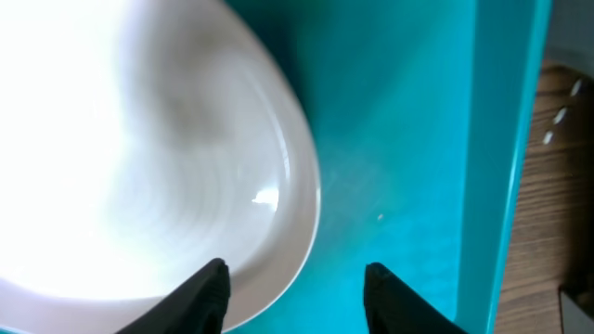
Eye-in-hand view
- greater camera distance (the spot at (298, 220), the spot at (406, 81)): The spot at (298, 220)
- the spot at (174, 139) camera range: 0.121 meters
- depth diff the spot at (355, 311) - the spot at (52, 159): 0.061 meters
- measured depth of the spot at (378, 32): 0.103 meters
